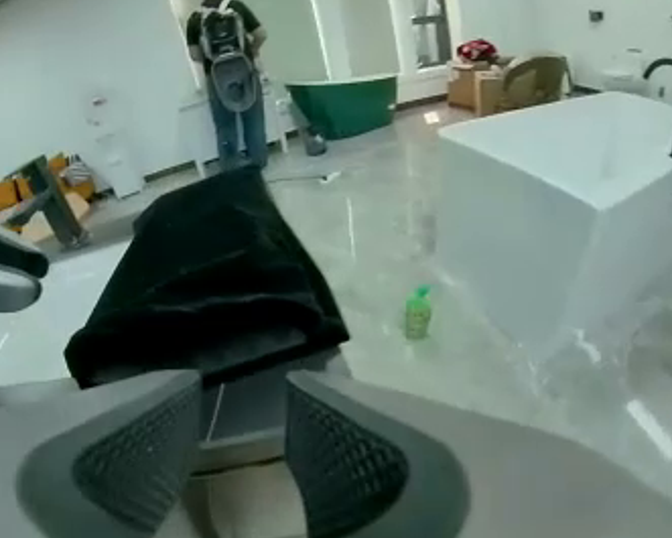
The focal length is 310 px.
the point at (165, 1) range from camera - 209 cm
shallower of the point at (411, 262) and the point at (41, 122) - the point at (411, 262)
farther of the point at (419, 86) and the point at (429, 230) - the point at (419, 86)
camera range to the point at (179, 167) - 315 cm
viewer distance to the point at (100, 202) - 283 cm
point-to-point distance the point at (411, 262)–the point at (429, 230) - 30 cm
